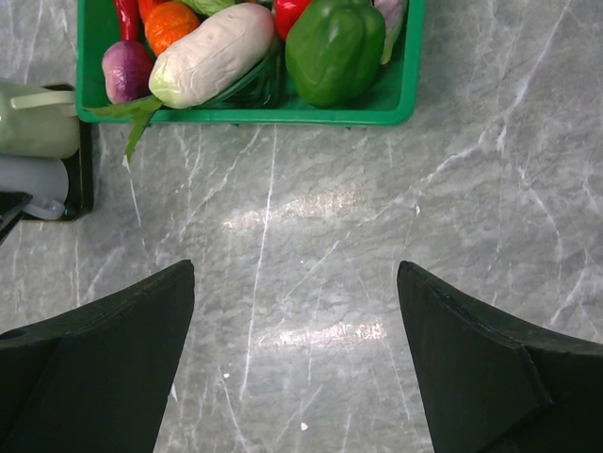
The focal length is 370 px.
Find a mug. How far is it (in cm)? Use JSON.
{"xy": [39, 176], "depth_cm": 46.7}
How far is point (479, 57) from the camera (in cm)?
31.8
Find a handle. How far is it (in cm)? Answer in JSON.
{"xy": [51, 98], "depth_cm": 42.1}
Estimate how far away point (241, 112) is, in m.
0.335
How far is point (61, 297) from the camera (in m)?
0.536
